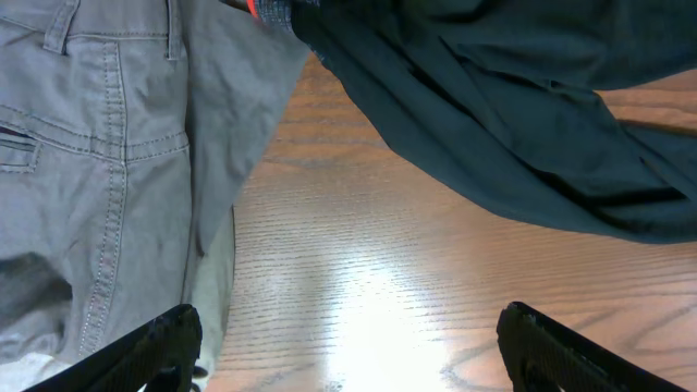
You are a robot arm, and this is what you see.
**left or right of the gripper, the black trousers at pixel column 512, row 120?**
right

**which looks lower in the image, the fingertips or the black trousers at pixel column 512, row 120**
the fingertips

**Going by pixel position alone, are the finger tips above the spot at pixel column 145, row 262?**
no

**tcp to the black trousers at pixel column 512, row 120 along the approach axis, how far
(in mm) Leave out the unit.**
221

